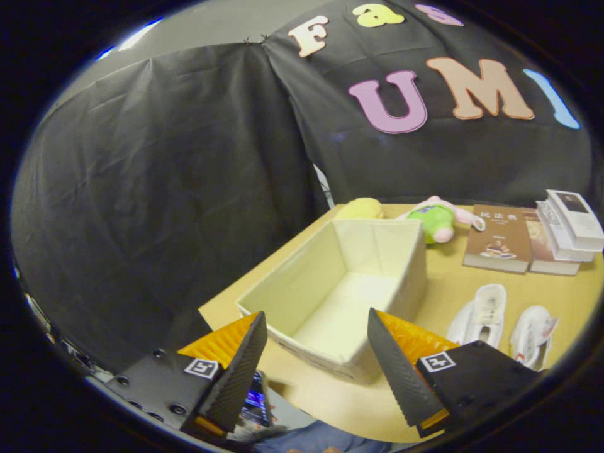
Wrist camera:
When pixel <146, 284> and pixel <323, 372> are compared by distance to the camera, the closer is pixel <323, 372>.
A string stretched from pixel <469, 201> to pixel <192, 223> would measure 103.7 cm.
The 3D distance between pixel <323, 372> and pixel <475, 280> comes to 35.0 cm.
The camera depth at pixel <192, 223> is 64.1 cm.
